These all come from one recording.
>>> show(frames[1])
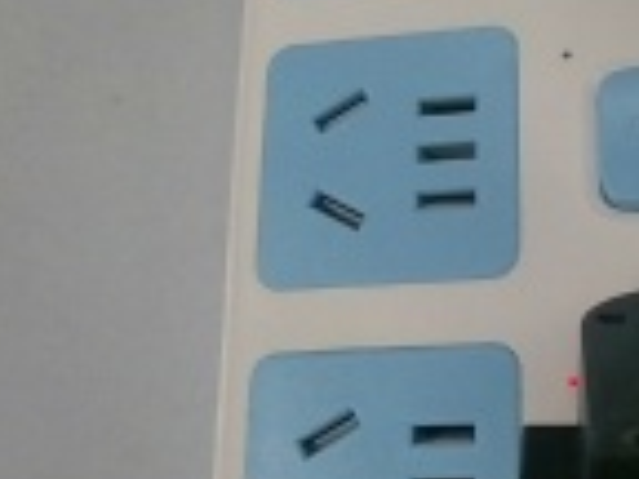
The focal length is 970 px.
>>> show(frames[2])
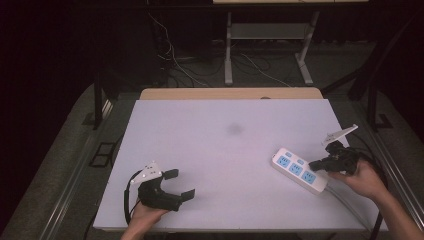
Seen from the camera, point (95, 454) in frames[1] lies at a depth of 6.4 inches.
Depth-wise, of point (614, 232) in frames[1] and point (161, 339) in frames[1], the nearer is point (614, 232) in frames[1].
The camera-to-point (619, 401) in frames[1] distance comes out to 2.9 inches.
